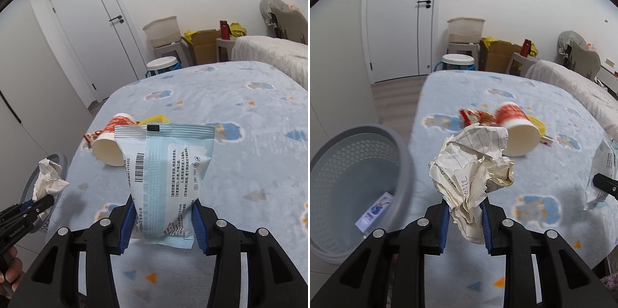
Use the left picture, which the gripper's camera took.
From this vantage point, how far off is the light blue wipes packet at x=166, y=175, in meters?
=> The camera is separated from the light blue wipes packet at x=166, y=175 by 0.093 meters.
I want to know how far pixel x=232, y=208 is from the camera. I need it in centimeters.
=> Looking through the camera, pixel x=232, y=208 is about 14.8 centimeters away.
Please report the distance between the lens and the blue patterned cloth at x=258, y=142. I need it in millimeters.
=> The blue patterned cloth at x=258, y=142 appears at a camera distance of 190 millimeters.
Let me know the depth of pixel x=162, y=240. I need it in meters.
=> From where the picture was taken, pixel x=162, y=240 is about 0.112 meters away.
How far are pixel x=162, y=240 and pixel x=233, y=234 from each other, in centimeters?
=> The distance separating pixel x=162, y=240 and pixel x=233, y=234 is roughly 7.1 centimeters.
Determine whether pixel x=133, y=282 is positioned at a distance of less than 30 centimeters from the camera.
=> yes
